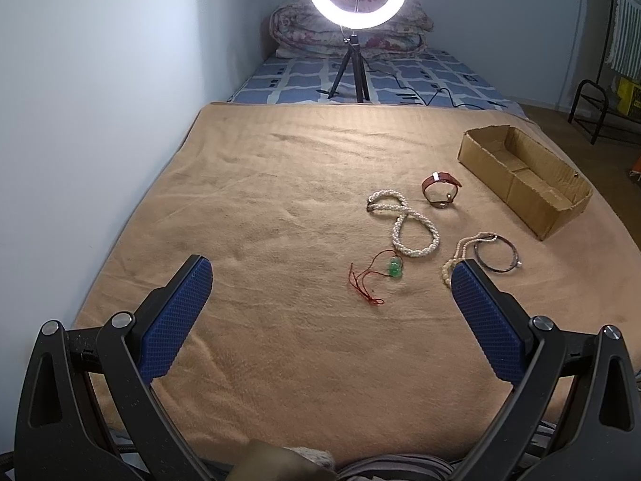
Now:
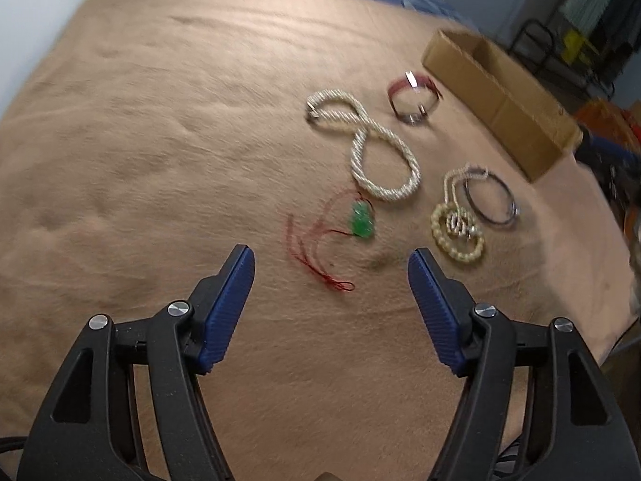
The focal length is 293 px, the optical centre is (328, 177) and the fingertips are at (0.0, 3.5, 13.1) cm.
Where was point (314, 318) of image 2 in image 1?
[358, 317]
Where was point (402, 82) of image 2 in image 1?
[430, 180]
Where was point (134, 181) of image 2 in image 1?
[258, 242]
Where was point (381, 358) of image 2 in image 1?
[396, 346]
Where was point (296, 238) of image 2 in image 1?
[353, 275]
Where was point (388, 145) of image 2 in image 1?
[419, 223]
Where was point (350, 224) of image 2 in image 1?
[387, 270]
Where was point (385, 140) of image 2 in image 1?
[418, 220]
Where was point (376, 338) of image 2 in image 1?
[394, 333]
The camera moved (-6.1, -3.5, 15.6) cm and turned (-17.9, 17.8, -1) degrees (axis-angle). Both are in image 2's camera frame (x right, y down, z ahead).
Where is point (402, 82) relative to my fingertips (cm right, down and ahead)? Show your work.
In image 1: (430, 180)
Lens distortion: small
Without the rotation = (430, 180) rotated by (17.9, -17.8, 1) degrees = (338, 88)
Disparity in x = 338 − 402 = -64 px
Pixels from centre = 338 − 328 = 10 px
Depth = (focal length × move right − pixels from centre × move ahead) / disparity = (293 × (-6.1) − 10 × 15.6) / (-64) = (-1787.3 − 156) / (-64) = -1943.3 / (-64) = 30.4 cm
Right of the camera ≈ 8.2 cm
Down from the camera ≈ -10.6 cm
Offset = (right, down, depth) − fingertips = (8.2, -10.6, 30.4) − (0.0, 3.5, 13.1) = (8.2, -14.1, 17.3) cm
Between the fingers? no
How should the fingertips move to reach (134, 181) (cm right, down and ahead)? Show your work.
In image 1: (258, 242)
Lens distortion: too large to triangulate
Depth by eye ≈ 19.8 cm
Right of the camera ≈ -15.7 cm
Down from the camera ≈ 0.3 cm
Offset = (right, down, depth) − fingertips = (-15.7, 0.3, 19.8) − (0.0, 3.5, 13.1) = (-15.7, -3.2, 6.7) cm
Between the fingers? no
